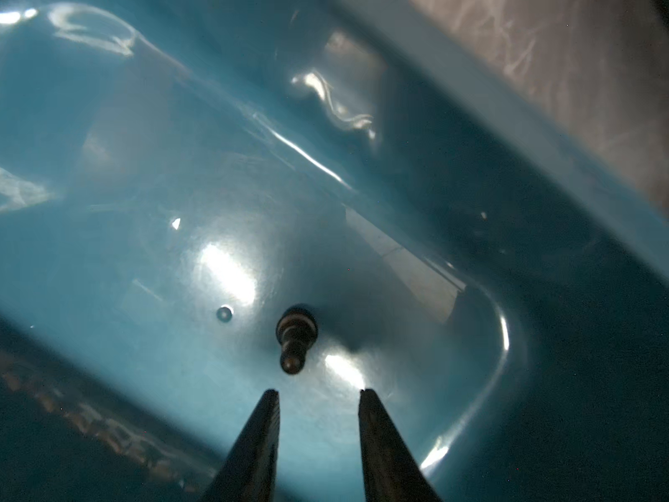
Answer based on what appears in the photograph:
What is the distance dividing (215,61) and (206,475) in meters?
0.155

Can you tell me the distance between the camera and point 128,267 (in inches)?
4.03

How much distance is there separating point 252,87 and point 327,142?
0.099 feet

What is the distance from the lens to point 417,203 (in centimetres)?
10.3

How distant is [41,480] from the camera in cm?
9.5

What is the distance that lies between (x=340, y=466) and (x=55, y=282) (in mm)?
136

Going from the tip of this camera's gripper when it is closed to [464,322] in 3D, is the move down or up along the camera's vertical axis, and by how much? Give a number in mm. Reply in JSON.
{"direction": "up", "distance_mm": 22}

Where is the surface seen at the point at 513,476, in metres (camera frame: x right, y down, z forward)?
(0.061, 0.072, 0.102)

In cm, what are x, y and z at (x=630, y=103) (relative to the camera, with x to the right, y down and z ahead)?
(10.0, -4.7, 10.0)

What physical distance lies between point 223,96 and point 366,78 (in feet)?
0.159

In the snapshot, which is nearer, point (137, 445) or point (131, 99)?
point (131, 99)

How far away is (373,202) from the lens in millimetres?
102

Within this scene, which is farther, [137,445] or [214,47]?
[137,445]

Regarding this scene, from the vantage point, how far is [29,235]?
0.098 m

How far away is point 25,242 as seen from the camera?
98 mm

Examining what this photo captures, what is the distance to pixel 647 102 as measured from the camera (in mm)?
100

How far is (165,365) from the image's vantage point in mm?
112

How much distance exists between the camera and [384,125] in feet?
0.320

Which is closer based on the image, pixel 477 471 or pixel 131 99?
pixel 131 99

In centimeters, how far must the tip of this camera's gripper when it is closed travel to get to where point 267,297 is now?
3.8

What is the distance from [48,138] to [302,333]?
109mm

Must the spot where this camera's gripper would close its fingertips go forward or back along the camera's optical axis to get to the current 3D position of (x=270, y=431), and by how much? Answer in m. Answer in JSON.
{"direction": "back", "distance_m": 0.018}

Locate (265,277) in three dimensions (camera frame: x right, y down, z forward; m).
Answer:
(-0.027, 0.009, 0.105)

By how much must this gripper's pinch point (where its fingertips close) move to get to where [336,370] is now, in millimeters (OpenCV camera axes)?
(7, -2, 20)

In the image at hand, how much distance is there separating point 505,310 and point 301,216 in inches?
3.40
